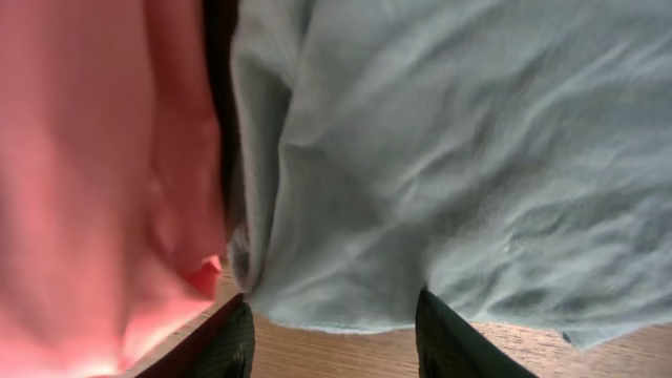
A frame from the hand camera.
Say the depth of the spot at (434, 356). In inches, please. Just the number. 3.1
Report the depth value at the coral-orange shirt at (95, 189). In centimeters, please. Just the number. 6.9
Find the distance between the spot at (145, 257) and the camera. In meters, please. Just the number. 0.083
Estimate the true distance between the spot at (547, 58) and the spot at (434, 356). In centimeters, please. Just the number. 7.4
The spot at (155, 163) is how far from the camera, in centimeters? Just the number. 8.4
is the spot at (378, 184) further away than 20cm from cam no
